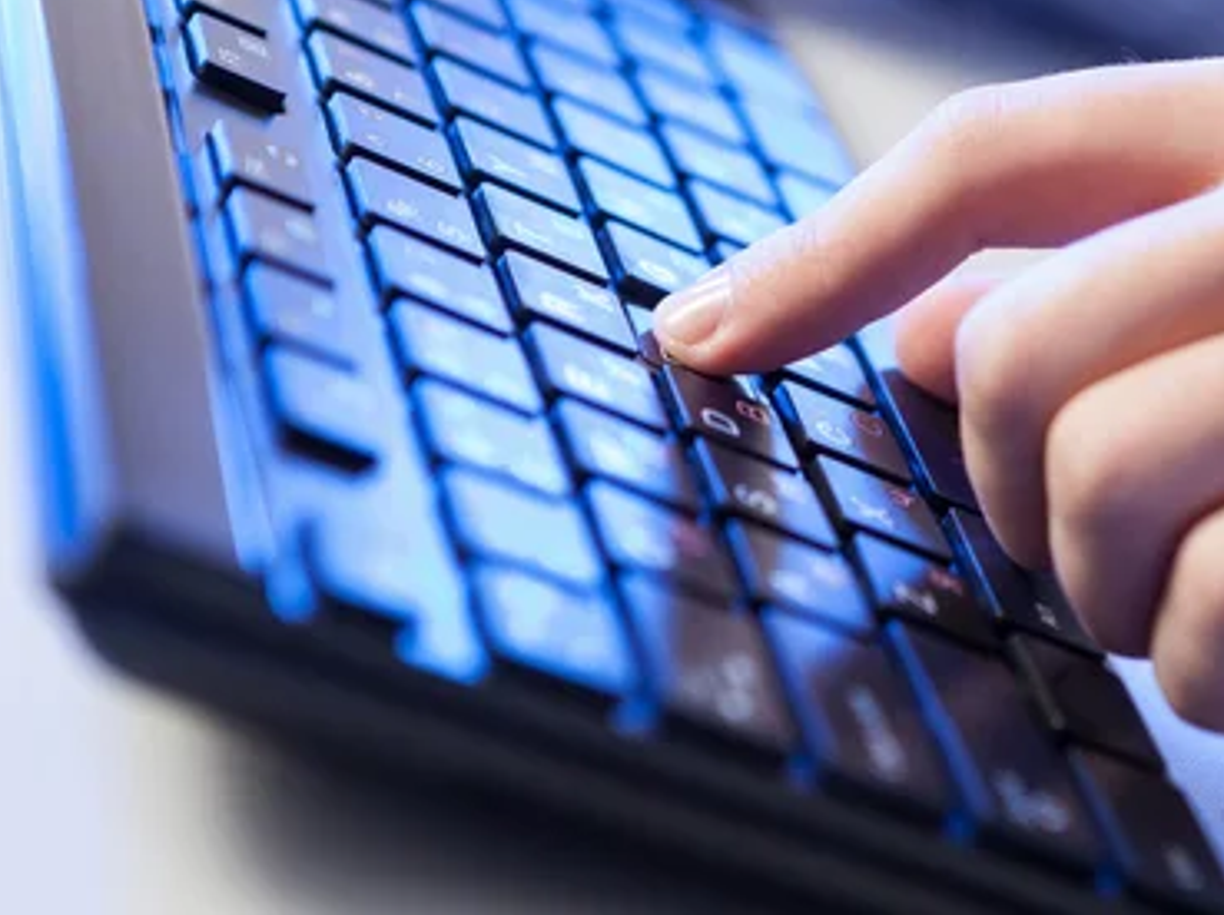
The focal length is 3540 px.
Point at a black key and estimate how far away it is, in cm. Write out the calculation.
Location: (1000, 750)
Edge pixels: (903, 628), (1089, 870)
Span in the image = √((1089 − 903)² + (870 − 628)²) = 305 px
Real span ≈ 3.4 cm
Depth = focal length × real span / span in the image = 3540 × 3.4 / 305 = 39.5 cm
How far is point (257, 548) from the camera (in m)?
0.363
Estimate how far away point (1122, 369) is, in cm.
42.8
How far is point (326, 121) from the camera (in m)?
0.457
